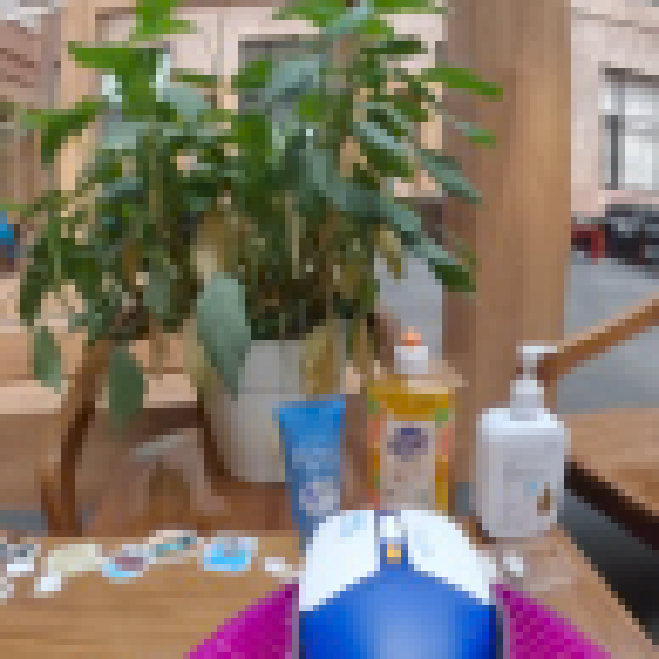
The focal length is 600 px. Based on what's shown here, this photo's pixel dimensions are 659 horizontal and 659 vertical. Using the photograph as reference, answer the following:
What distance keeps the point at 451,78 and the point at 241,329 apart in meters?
0.563

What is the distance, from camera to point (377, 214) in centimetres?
81.8

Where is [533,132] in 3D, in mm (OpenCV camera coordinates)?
(543, -550, 1502)

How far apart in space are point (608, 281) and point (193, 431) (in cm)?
480.8

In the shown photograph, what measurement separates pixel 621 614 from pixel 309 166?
26.78 inches

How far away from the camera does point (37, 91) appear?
703.3 centimetres

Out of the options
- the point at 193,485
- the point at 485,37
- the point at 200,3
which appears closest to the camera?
the point at 193,485

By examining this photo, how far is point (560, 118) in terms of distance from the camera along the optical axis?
1.500 meters

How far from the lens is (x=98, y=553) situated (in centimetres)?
55.3

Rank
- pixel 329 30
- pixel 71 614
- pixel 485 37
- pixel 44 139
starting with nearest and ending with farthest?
1. pixel 71 614
2. pixel 329 30
3. pixel 44 139
4. pixel 485 37

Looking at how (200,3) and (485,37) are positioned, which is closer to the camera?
(485,37)

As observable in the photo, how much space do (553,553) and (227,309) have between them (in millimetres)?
505

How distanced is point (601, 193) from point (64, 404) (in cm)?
724.5

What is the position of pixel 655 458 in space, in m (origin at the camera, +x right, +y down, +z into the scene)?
(0.650, 0.253, 1.045)

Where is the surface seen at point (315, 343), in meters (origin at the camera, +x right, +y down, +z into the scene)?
(-0.022, 0.020, 0.925)

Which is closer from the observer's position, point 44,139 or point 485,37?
point 44,139

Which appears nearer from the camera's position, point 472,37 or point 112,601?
point 112,601

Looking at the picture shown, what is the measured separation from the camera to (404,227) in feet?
2.611

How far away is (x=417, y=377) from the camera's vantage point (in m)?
0.527

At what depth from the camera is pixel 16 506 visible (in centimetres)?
155.7

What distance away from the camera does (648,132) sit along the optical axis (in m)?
6.606

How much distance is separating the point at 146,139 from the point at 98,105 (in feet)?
0.573

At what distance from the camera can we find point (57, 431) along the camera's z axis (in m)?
0.887
